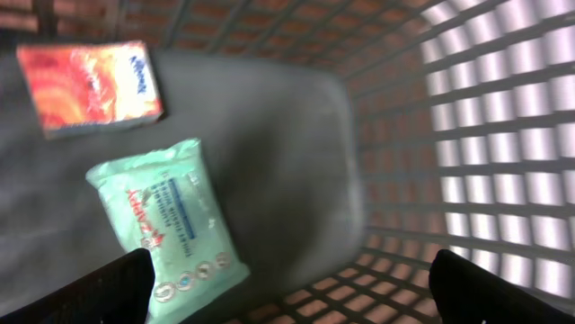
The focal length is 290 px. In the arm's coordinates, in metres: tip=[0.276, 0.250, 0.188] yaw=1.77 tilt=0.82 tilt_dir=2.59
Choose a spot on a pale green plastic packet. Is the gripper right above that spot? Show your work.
Pale green plastic packet: pixel (153, 184)
Going straight down, the gripper lands at: (170, 223)
Offset right in the image ~ -0.013 m
Offset up in the image ~ 0.028 m
Image right, in the arm's axes = (cos(yaw), sin(yaw)) = (cos(1.77), sin(1.77)) = (-0.198, 0.980)
Image up, in the arm's axes = (-sin(yaw), cos(yaw)) = (-0.980, -0.198)
Move = offset right * image right + offset up * image up = -0.013 * (-0.198, 0.980) + 0.028 * (-0.980, -0.198) = (-0.025, -0.018) m
New position = tip + move = (0.276, 0.250) + (-0.025, -0.018) = (0.251, 0.232) m
Distance to move = sqrt((-0.025)**2 + (-0.018)**2) = 0.031 m
Lined up (within 0.02 m)? 0.031 >= 0.02, so no
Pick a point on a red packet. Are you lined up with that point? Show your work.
Red packet: pixel (92, 86)
Going straight down, the gripper lands at: (170, 223)
Offset right in the image ~ -0.054 m
Offset up in the image ~ 0.091 m
Image right, in the arm's axes = (cos(yaw), sin(yaw)) = (cos(1.77), sin(1.77)) = (-0.198, 0.980)
Image up, in the arm's axes = (-sin(yaw), cos(yaw)) = (-0.980, -0.198)
Move = offset right * image right + offset up * image up = -0.054 * (-0.198, 0.980) + 0.091 * (-0.980, -0.198) = (-0.078, -0.071) m
New position = tip + move = (0.276, 0.250) + (-0.078, -0.071) = (0.198, 0.179) m
Distance to move = sqrt((-0.078)**2 + (-0.071)**2) = 0.105 m
Lined up (within 0.02 m)? 0.105 >= 0.02, so no
